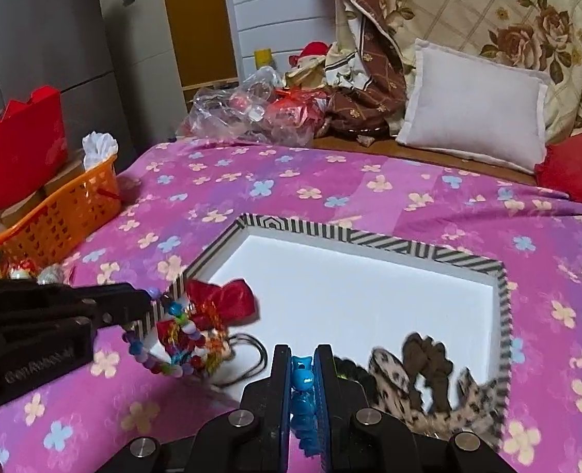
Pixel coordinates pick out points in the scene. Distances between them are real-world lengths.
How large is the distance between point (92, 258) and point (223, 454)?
1.697 ft

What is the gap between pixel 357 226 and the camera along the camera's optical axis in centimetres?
41.2

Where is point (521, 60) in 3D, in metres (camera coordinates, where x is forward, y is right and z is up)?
(0.653, 0.672, 0.554)

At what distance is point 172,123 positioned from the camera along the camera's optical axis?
1.508 meters

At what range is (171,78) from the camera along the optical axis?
1.353 meters

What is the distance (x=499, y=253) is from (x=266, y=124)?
70.0 cm

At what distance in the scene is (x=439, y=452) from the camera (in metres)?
0.057

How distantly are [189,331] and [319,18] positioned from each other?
1100mm

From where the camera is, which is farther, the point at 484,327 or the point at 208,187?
the point at 208,187

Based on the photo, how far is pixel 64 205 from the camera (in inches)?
18.51

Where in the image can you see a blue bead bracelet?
(303, 393)

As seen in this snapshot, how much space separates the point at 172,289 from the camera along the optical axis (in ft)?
1.054

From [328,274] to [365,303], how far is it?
0.191 ft

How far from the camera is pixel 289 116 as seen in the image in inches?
33.59

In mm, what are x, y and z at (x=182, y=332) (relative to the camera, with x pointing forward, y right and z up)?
(279, -104, -89)

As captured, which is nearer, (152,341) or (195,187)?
(152,341)

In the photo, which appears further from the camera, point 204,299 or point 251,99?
point 251,99

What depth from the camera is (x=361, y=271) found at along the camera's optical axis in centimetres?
35.3
